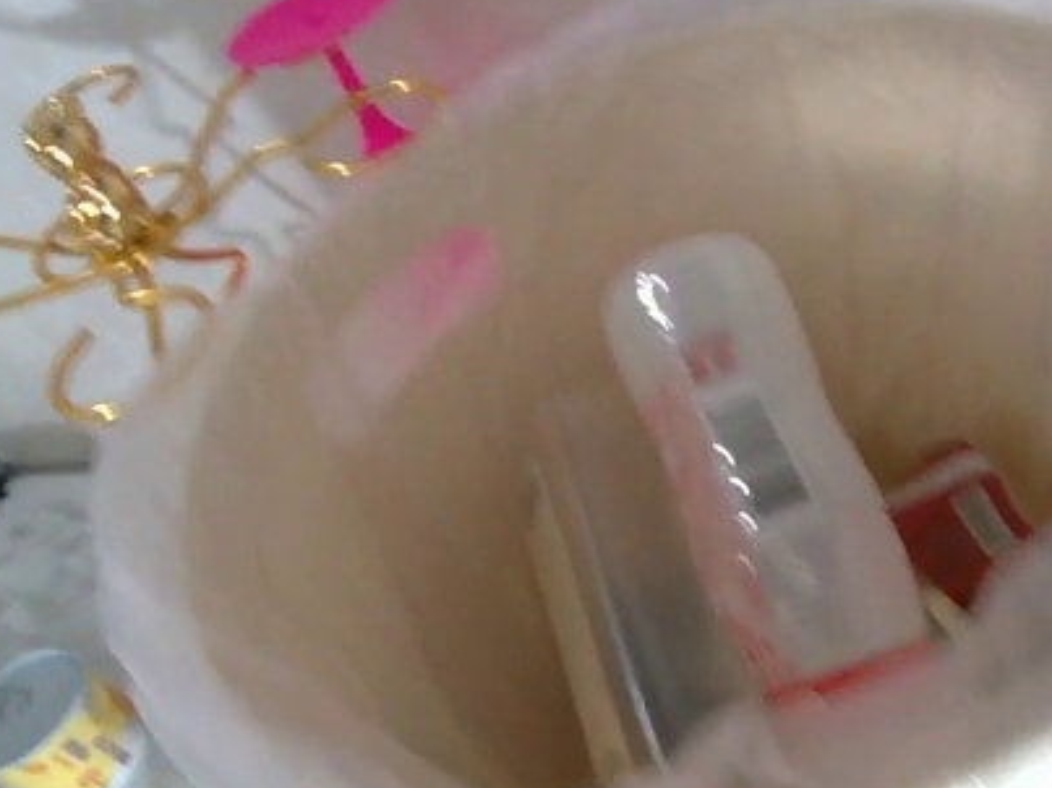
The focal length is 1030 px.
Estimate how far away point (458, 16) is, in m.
0.46
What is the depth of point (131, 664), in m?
0.21
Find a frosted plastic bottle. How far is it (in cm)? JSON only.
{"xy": [805, 572], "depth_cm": 27.1}
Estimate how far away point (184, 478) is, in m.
0.25
